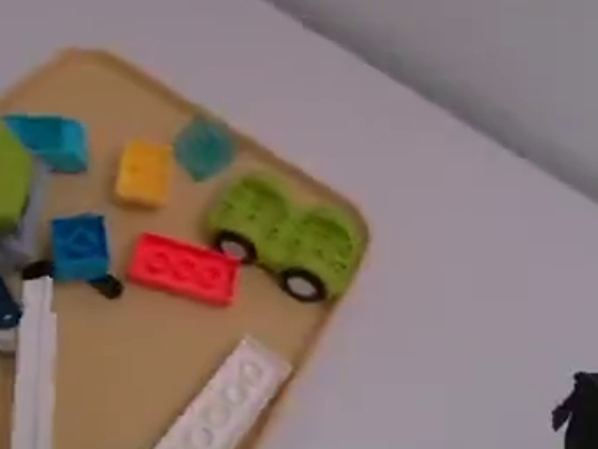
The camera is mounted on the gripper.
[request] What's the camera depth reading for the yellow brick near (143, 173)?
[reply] 44.6 centimeters.
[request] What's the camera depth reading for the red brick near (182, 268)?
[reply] 42.2 centimeters.
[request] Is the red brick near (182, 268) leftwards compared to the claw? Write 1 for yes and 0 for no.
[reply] 1
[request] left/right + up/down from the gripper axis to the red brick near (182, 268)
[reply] 3.2 centimeters to the left, then 17.0 centimeters down.
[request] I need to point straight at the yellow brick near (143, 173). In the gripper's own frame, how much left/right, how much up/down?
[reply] 5.9 centimeters to the left, then 12.9 centimeters down.
